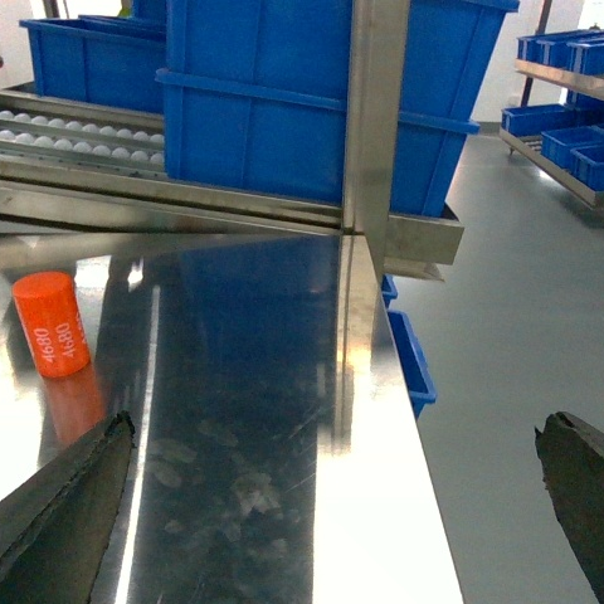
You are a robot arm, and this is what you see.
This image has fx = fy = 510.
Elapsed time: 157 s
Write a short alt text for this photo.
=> An orange cylinder stands on a glossy dark surface in front of blue storage bins.
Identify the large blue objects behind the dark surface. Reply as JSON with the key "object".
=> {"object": "storage bins"}
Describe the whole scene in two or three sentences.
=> An orange cylinder printed with 4680 stands on the left of a shiny dark surface with a pale strip along its right side, and dark gripper fingers show at the lower edges. Behind it are large blue bins and a metal conveyor with rows of pale rollers. Shelves holding more blue bins stand at the right, beyond a grey floor.
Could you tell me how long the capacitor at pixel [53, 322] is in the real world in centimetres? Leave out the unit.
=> 9.3
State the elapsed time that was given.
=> 157 s
